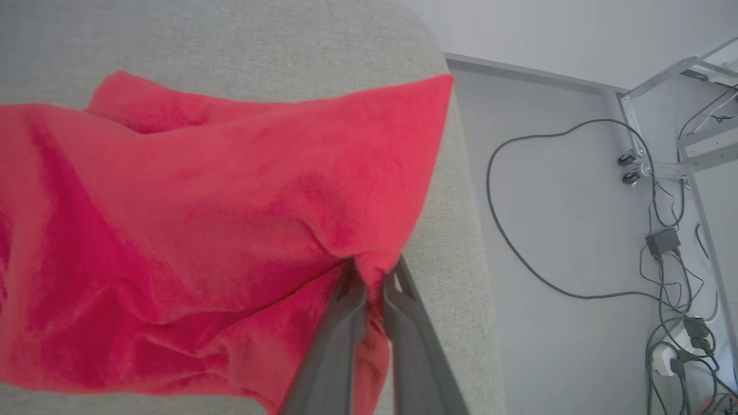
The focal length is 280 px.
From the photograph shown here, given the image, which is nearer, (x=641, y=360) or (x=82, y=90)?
(x=82, y=90)

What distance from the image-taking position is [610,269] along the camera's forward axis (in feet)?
2.23

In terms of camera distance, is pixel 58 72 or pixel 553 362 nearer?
pixel 58 72

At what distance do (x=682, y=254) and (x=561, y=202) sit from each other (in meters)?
0.42

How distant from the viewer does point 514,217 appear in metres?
0.65

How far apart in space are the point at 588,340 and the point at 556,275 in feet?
0.53

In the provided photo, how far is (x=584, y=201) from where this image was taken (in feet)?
2.33

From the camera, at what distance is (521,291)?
60.7cm

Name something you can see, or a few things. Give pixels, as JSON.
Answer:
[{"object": "red shirt", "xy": [202, 190]}]

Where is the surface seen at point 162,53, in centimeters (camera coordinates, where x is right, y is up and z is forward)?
(-14.9, 11.2, 19.8)

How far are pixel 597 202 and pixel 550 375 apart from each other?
17.51 inches

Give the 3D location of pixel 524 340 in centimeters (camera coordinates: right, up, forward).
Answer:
(32.5, -27.6, 58.2)

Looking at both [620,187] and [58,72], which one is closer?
[58,72]

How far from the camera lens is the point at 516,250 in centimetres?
62.7

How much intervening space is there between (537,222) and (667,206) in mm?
479

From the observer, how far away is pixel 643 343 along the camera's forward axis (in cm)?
65.2

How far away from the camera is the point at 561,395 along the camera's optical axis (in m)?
0.57

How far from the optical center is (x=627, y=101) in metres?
0.79
